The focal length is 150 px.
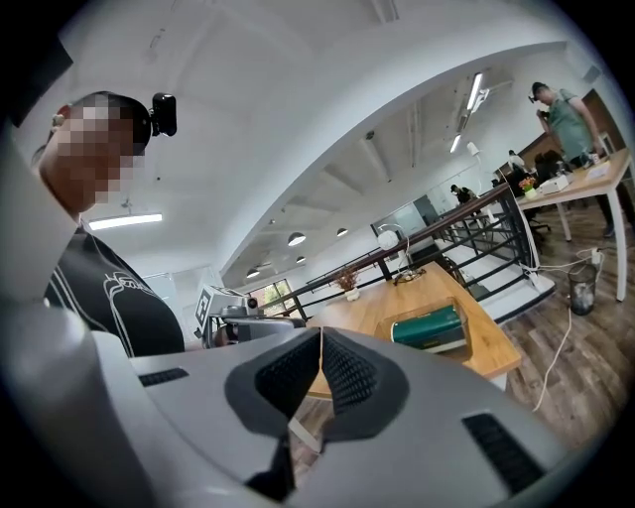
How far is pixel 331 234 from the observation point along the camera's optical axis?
8644mm

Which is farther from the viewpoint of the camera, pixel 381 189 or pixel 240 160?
pixel 381 189

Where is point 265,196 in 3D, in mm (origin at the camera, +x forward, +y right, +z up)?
(2101, -821, 858)

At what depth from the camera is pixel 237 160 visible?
2366 millimetres

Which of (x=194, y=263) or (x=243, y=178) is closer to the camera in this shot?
(x=243, y=178)

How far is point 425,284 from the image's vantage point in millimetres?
710

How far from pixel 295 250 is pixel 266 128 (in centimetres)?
656.8

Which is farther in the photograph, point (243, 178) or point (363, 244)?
point (363, 244)

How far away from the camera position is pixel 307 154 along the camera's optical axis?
1.608m

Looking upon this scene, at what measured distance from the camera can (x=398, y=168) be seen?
556.9 cm

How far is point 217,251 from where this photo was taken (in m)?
3.444

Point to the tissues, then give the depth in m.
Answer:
(429, 326), 0.281 m

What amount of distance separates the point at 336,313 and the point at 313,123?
2.126 m

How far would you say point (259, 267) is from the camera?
20.187 ft

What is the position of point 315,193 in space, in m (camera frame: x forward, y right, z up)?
(5.229, -0.175, 2.183)

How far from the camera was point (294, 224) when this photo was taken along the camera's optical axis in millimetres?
6323

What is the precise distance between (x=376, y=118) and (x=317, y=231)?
6903 millimetres

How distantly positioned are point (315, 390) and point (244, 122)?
331.1 centimetres
